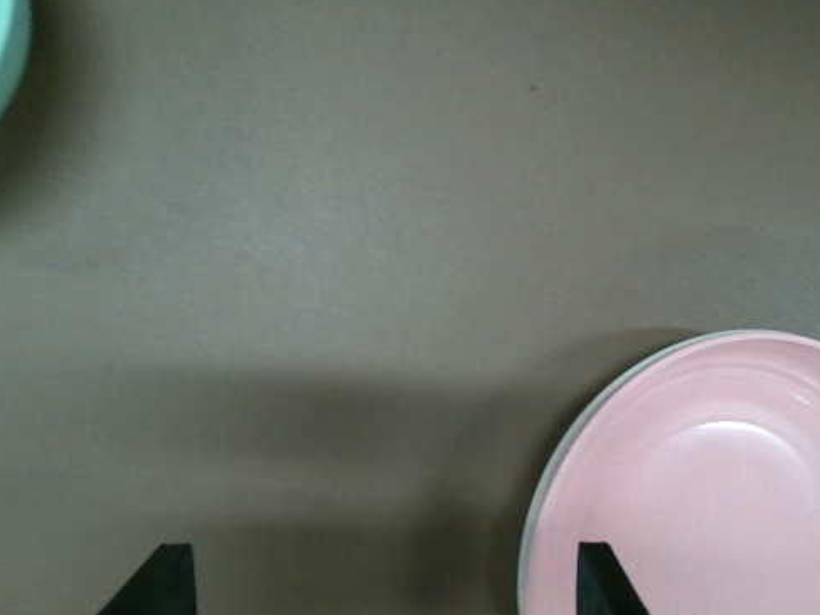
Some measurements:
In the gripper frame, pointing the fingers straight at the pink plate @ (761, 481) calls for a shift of 15.9 cm right and 2.5 cm down.
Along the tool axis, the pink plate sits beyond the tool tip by 12.3 cm.
